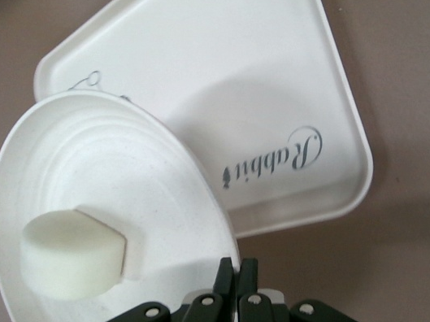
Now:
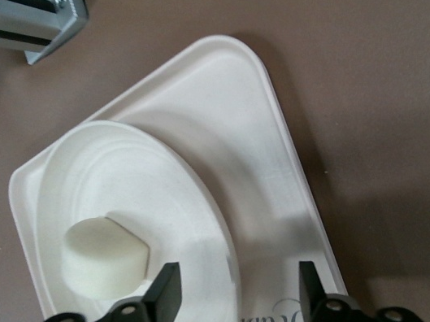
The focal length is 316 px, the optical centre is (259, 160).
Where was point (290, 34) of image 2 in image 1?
out of view
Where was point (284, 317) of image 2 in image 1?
[298, 143]
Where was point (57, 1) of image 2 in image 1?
out of view
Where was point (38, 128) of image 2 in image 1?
[68, 17]
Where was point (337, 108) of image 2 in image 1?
out of view
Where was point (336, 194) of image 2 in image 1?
[348, 25]
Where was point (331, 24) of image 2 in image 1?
out of view
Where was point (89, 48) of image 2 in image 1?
out of view
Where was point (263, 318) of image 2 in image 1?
[279, 148]
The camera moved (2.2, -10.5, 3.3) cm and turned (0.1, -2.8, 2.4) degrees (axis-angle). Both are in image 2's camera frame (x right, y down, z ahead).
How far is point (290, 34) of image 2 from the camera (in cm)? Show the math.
In image 1: out of view, so can't triangulate
Depth by eye ≈ 16.2 cm
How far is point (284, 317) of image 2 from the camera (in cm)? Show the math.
In image 1: (298, 143)
Lens distortion: small
Without the rotation = (298, 143) rotated by (-0.1, 2.8, -2.4) degrees = (313, 141)
Shift in y = 141 − 317 = -176 px
Pixels from centre = 141 − 160 = -19 px
Depth = (focal length × move down − pixels from centre × move ahead) ÷ shift = (316 × (-10.5) − (-19) × 3.3) ÷ (-176) = (-3318 − (-62.7)) ÷ (-176) = -3255.3 ÷ (-176) = 18.5 cm
